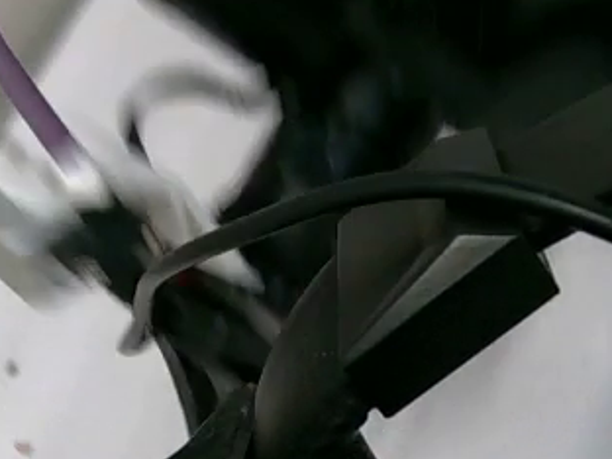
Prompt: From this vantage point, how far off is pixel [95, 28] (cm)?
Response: I'd estimate 76.3 cm.

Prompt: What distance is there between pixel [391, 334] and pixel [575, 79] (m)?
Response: Around 0.147 m.

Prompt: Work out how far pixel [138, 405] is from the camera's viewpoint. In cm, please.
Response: Depth: 55.7 cm.

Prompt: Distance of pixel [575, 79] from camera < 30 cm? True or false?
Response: true

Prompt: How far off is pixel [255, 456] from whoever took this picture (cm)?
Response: Pixel [255, 456] sits about 11.0 cm away.

